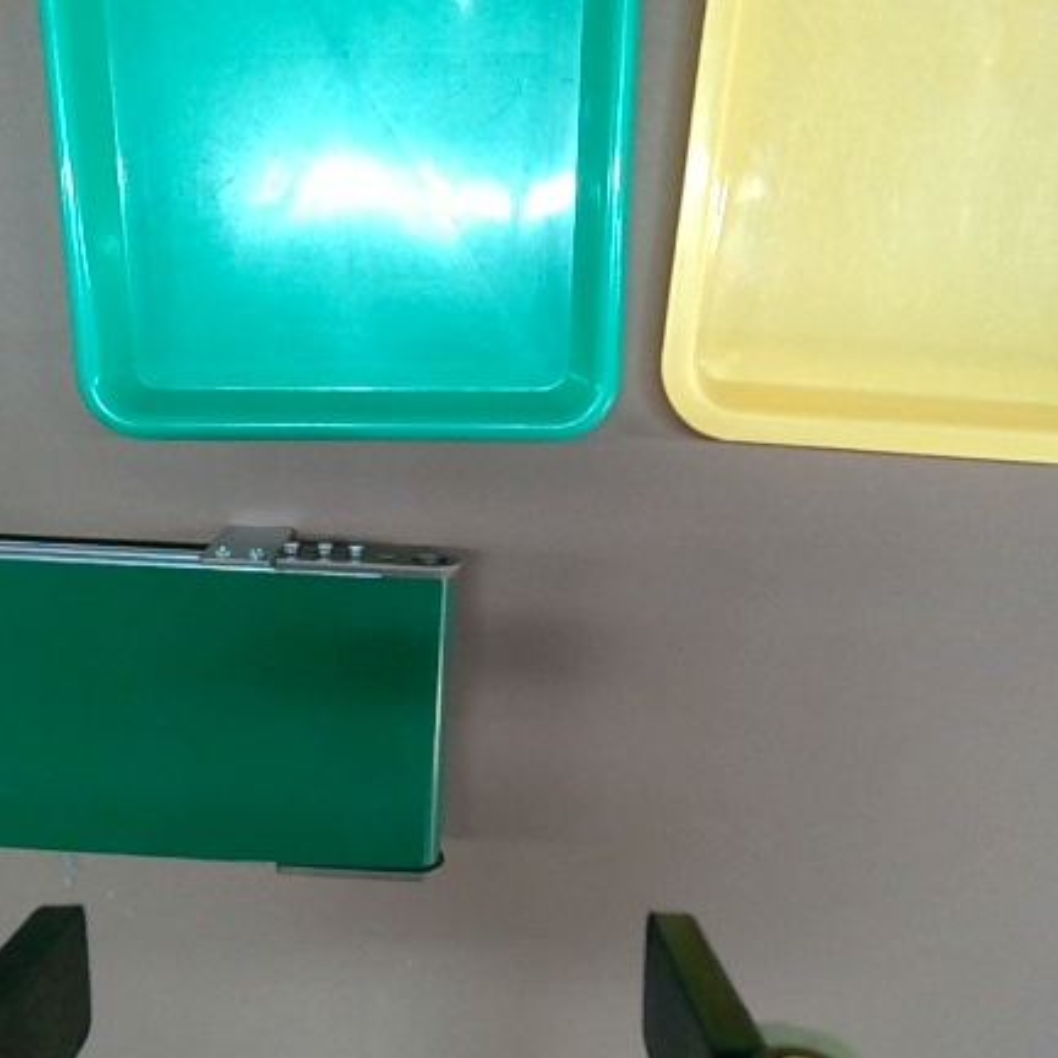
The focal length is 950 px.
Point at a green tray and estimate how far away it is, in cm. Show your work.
Location: (346, 209)
Opposite edges: (62, 219), (625, 219)
Span in the image = 625 − 62 = 563 px
Physical span ≈ 25.0 cm
Depth = focal length × physical span / span in the image = 950 × 25.0 / 563 = 42.2 cm
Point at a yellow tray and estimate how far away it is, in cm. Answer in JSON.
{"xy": [946, 238], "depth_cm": 43.4}
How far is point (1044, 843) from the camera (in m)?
0.53
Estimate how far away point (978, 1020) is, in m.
0.56
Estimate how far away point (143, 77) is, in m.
0.42
